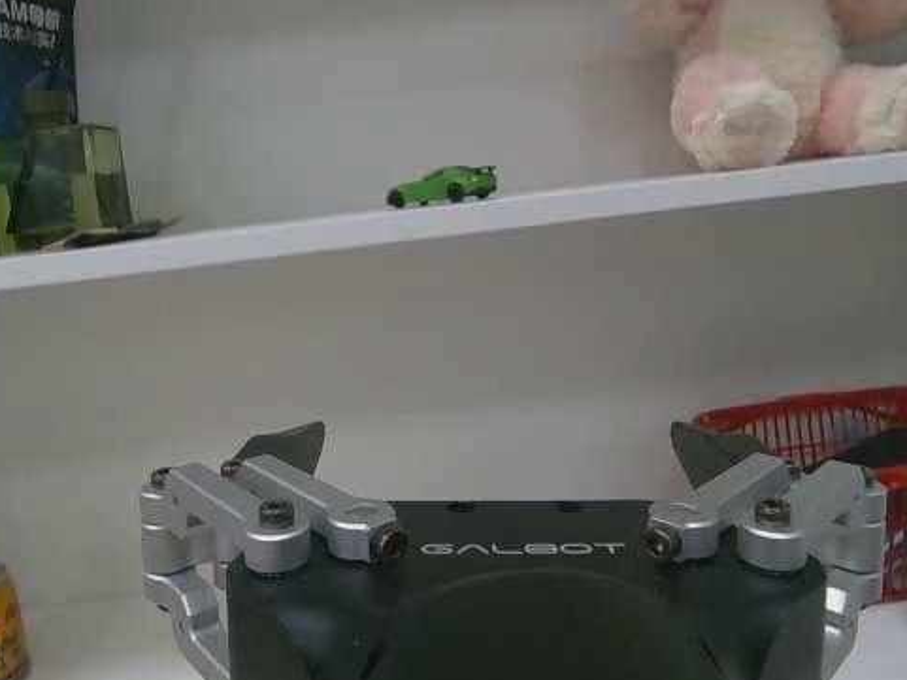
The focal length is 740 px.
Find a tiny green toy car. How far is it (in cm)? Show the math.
Position in the image: (442, 187)
Endpoints: (389, 192), (496, 179)
Apparent size = √((496 − 389)² + (192 − 179)²) = 108 px
True size ≈ 7.8 cm
Distance from the camera = focal length × true size ÷ apparent size = 740 × 7.8 ÷ 108 = 53.4 cm
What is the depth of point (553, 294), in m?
0.699
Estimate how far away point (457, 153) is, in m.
0.683
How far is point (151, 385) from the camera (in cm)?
69.5
